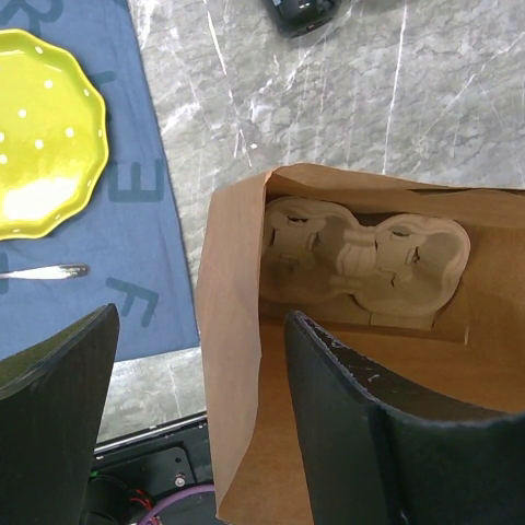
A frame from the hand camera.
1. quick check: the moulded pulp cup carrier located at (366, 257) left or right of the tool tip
Right.
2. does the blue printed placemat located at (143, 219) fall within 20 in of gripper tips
Yes.
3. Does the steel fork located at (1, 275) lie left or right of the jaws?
Left.
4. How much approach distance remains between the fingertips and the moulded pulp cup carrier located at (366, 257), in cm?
Around 18.8 cm.
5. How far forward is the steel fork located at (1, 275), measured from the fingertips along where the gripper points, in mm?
Around 180 mm.
